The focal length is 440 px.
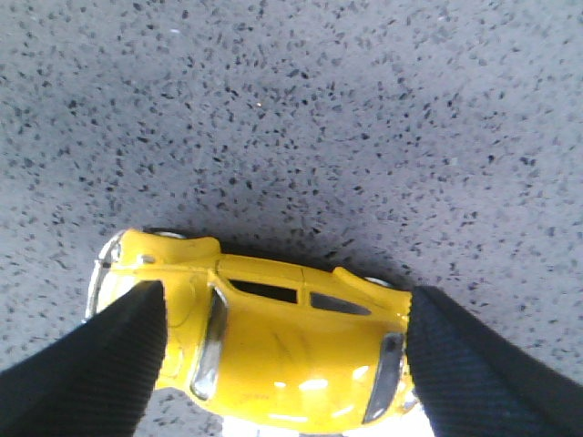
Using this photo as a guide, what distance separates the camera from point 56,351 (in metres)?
0.079

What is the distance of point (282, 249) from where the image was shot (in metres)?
0.156

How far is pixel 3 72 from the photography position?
0.141m

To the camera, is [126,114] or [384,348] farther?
[126,114]

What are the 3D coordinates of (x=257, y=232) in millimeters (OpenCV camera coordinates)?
(-13, 8, 155)

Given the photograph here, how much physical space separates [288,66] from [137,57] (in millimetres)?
49

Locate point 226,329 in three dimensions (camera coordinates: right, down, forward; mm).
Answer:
(-18, 32, 120)

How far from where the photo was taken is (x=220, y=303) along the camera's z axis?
0.405ft

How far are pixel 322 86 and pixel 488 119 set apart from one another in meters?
0.060

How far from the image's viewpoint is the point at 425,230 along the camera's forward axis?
160 mm

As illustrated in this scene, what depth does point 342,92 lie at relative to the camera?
0.151 m

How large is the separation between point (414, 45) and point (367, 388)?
0.361 feet

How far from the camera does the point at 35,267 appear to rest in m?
0.150

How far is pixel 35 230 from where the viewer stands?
0.149 metres

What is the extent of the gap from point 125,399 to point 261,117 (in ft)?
0.308

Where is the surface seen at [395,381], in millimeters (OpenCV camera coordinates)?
(28, 48, 125)

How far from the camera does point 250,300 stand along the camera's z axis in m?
0.125

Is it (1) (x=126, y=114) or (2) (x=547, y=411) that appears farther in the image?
(1) (x=126, y=114)

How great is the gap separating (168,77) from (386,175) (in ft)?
0.264

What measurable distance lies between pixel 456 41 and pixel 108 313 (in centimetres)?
13.6

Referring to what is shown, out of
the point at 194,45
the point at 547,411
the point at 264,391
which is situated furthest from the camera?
the point at 194,45

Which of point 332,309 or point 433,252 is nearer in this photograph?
point 332,309

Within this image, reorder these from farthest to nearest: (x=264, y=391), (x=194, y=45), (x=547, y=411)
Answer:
1. (x=194, y=45)
2. (x=264, y=391)
3. (x=547, y=411)
